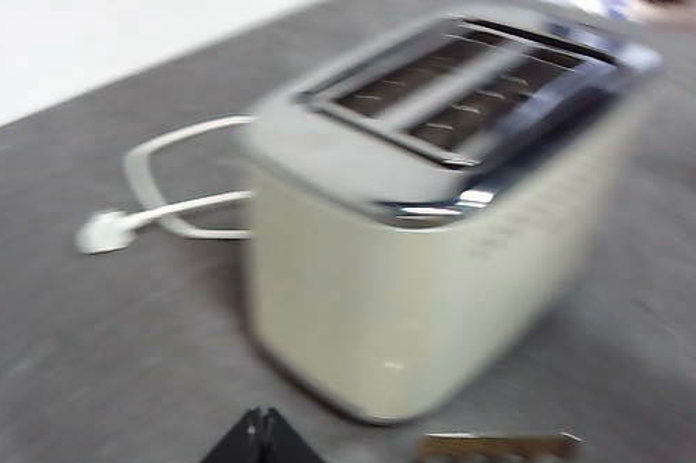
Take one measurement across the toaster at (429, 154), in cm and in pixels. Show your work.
True size ≈ 28.6 cm
Opposite edges: (325, 396), (493, 8)
Size in the image = √((493 - 325)² + (396 - 8)²) = 423 px
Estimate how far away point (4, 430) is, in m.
0.427
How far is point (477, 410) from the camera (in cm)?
41.8
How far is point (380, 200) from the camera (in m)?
0.289
